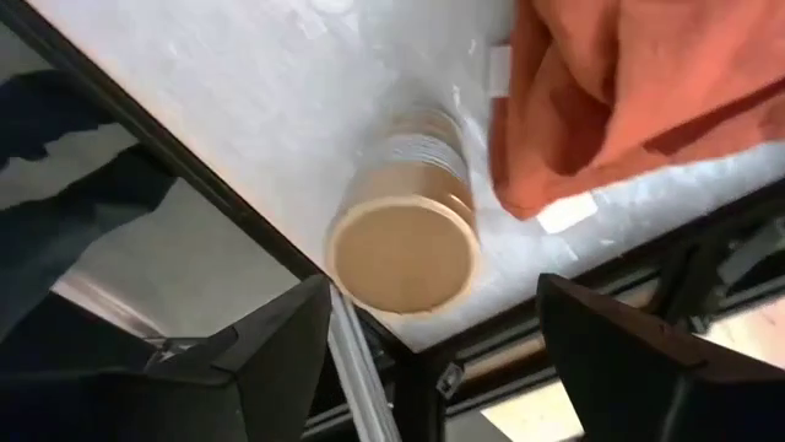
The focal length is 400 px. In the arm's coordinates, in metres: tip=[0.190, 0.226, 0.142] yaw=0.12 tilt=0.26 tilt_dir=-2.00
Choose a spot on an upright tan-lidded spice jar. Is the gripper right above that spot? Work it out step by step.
Upright tan-lidded spice jar: pixel (405, 251)
Where the gripper would land: (443, 219)
Error right in the image: about -0.013 m
Error up in the image: about -0.016 m
Image right, in the arm's axes = (cos(yaw), sin(yaw)) = (cos(0.12), sin(0.12)) = (0.993, 0.120)
Image up, in the arm's axes = (-sin(yaw), cos(yaw)) = (-0.120, 0.993)
Move = error right * image right + error up * image up = -0.013 * (0.993, 0.120) + (-0.016) * (-0.120, 0.993) = (-0.011, -0.017) m
New position = tip + move = (0.190, 0.226) + (-0.011, -0.017) = (0.179, 0.209) m
Length of the move = sqrt((-0.011)^2 + (-0.017)^2) = 0.02025 m
Lined up (within 0.02 m)? 0.02025 >= 0.02, so no
